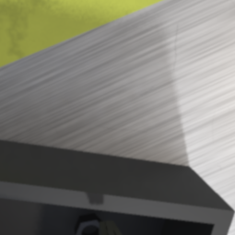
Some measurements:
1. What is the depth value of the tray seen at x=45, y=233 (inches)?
6.7 in.
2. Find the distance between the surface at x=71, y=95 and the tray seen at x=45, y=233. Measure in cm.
6.8 cm.
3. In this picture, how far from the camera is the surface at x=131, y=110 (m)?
0.166 m.
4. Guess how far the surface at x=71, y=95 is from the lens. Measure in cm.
15.8 cm.
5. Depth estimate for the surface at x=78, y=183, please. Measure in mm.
130 mm.
